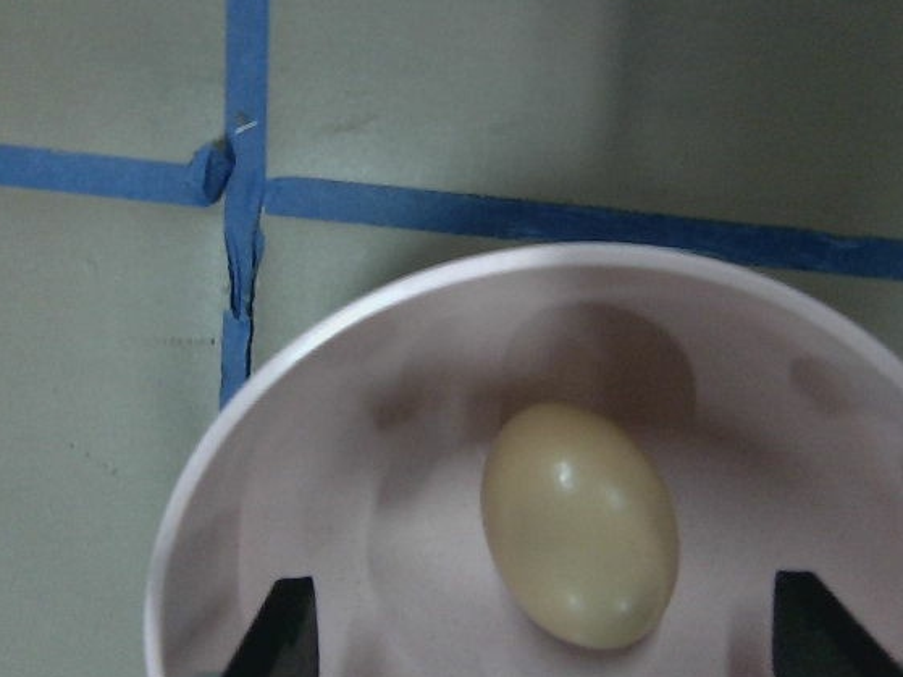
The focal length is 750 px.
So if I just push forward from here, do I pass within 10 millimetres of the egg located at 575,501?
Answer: No.
